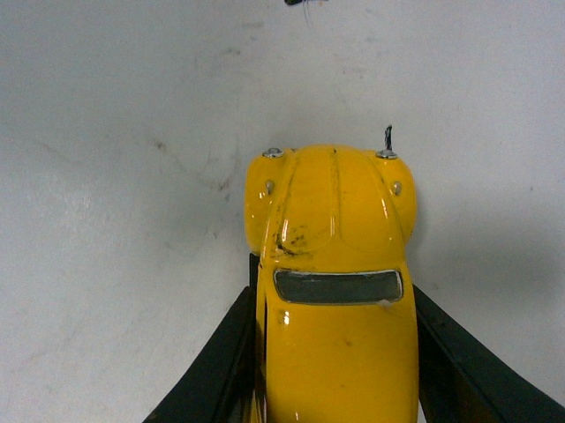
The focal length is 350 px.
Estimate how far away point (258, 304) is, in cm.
8.5
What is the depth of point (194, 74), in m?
0.109
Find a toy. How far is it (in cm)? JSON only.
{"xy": [334, 291], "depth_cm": 7.9}
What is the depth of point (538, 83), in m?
0.122
